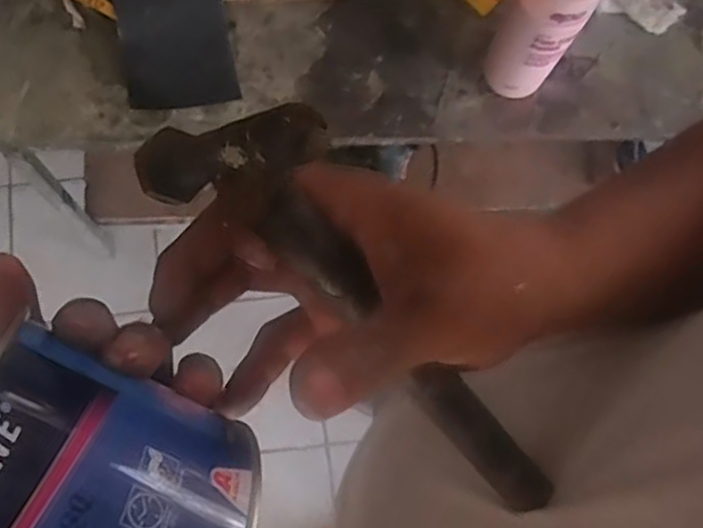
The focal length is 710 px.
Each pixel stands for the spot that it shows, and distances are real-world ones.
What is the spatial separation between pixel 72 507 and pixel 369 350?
95mm

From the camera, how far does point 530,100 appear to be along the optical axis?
0.929m

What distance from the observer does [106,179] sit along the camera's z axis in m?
1.378

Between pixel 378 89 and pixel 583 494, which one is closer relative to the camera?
pixel 583 494

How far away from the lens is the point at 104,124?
0.883 m

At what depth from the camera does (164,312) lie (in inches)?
10.15

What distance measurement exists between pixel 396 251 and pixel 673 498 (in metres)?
0.124

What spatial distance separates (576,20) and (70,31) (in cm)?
63.2

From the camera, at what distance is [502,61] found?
90.6cm

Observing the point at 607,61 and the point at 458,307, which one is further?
the point at 607,61

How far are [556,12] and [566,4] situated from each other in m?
0.014

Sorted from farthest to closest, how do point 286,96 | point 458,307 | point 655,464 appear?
1. point 286,96
2. point 655,464
3. point 458,307

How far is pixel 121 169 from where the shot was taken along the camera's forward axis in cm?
136.7

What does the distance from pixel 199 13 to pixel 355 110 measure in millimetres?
246

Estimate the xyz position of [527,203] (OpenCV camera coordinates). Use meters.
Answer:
(0.349, -0.122, 1.447)

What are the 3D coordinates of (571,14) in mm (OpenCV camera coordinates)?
(223, -255, 733)

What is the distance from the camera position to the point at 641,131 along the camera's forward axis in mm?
940

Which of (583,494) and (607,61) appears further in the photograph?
(607,61)

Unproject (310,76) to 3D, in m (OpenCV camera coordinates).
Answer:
(-0.054, -0.244, 0.910)

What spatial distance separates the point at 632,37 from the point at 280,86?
0.473 meters

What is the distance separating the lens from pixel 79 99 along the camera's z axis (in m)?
0.894

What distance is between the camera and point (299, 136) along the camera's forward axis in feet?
0.626

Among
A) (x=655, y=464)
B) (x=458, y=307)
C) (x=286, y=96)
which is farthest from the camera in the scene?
(x=286, y=96)
